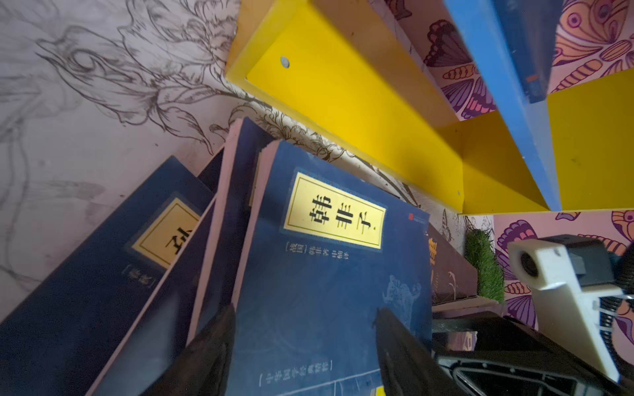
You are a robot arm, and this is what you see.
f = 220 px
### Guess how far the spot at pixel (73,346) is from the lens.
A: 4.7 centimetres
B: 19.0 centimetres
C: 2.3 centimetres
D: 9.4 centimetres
D

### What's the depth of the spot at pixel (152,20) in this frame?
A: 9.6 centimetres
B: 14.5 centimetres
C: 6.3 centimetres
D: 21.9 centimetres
B

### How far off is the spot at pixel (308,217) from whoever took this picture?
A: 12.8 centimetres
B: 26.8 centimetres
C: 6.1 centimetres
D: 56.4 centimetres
A

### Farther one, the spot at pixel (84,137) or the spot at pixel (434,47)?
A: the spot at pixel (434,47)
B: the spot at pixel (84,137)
A

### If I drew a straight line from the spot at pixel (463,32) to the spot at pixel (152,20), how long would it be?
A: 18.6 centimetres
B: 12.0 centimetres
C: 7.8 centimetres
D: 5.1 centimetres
A

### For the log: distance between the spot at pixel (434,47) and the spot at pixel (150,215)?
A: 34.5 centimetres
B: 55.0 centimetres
B

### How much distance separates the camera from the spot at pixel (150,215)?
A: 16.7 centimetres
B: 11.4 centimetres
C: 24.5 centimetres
B

